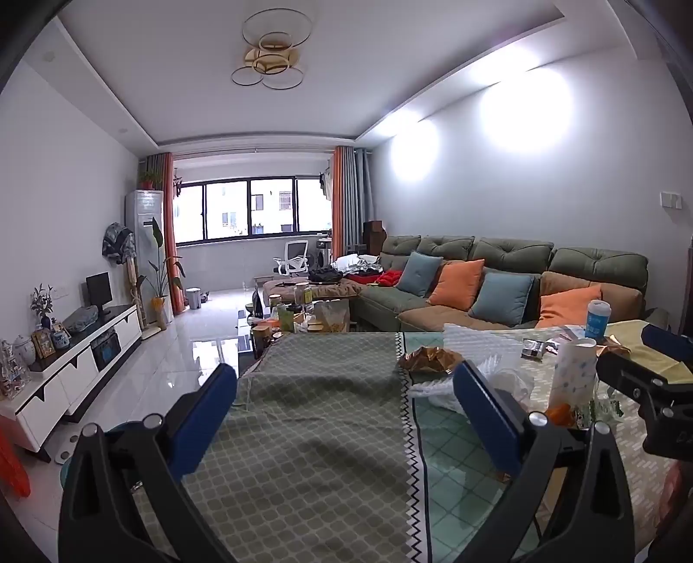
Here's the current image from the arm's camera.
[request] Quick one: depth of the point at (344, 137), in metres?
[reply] The camera is 3.46 m from the point at (344, 137).
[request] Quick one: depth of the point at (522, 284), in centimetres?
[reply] Estimated at 139 cm.
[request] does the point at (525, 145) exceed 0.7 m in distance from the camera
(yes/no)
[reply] yes
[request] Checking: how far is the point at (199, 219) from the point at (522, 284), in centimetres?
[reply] It's about 497 cm.
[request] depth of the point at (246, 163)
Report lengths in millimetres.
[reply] 4328 mm, roughly.
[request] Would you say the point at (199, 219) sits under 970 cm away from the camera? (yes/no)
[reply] yes
